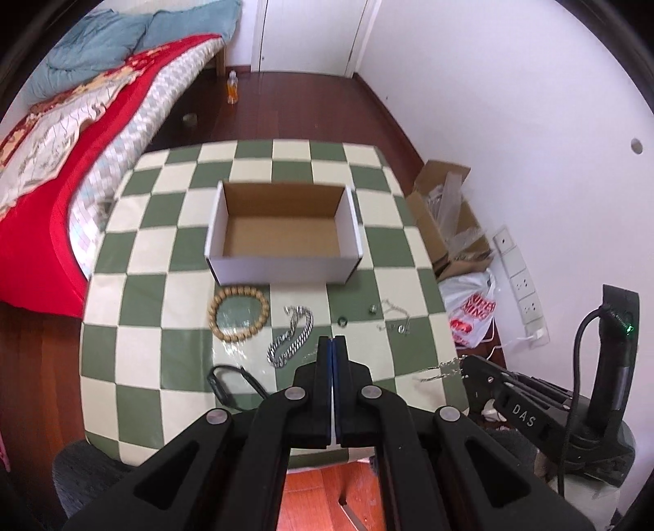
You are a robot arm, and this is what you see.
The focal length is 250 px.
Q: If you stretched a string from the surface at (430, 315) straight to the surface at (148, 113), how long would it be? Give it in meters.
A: approximately 0.879 m
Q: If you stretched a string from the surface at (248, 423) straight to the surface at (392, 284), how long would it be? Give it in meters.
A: approximately 0.324 m
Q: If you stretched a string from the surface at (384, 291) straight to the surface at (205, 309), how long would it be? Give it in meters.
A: approximately 0.248 m
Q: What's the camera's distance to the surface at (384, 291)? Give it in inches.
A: approximately 14.1 in
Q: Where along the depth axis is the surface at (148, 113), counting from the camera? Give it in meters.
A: approximately 0.474 m
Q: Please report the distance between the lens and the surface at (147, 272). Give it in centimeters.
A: approximately 29.4 cm
